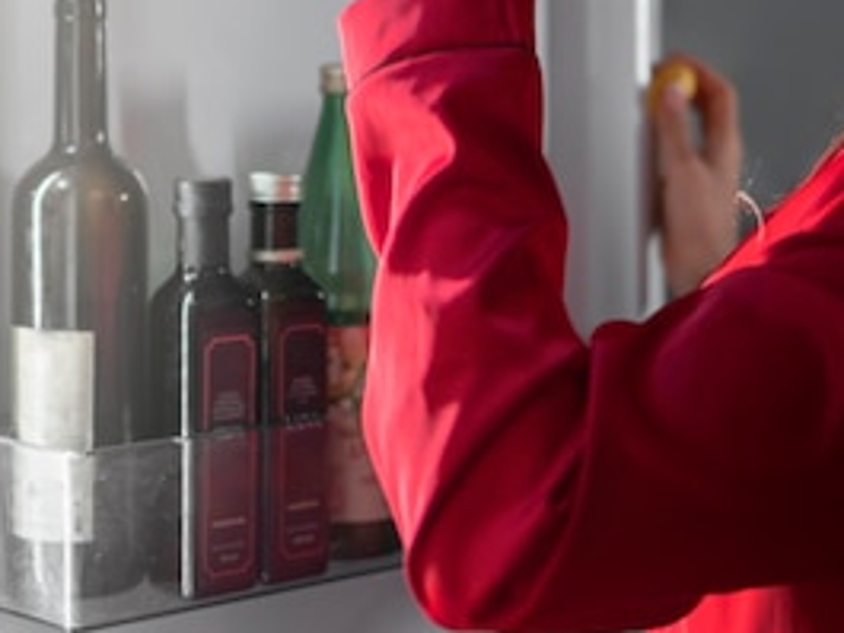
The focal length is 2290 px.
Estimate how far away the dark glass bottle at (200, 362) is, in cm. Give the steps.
Endpoints: (205, 177), (205, 600)
Real span ~ 28.0 cm
Span in pixels = 600 - 177 = 423 px
Distance = focal length * real span / span in pixels = 2290 * 28.0 / 423 = 151.6 cm
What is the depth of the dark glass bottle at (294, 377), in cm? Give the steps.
Endpoints: (279, 173), (300, 581)
Real span ~ 27.9 cm
Span in pixels = sqrt((300 - 279)**2 + (581 - 173)**2) = 409 px
Distance = focal length * real span / span in pixels = 2290 * 27.9 / 409 = 156.2 cm
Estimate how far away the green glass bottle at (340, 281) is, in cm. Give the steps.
Endpoints: (321, 66), (371, 559)
Real span ~ 36.4 cm
Span in pixels = sqrt((371 - 321)**2 + (559 - 66)**2) = 496 px
Distance = focal length * real span / span in pixels = 2290 * 36.4 / 496 = 168.1 cm
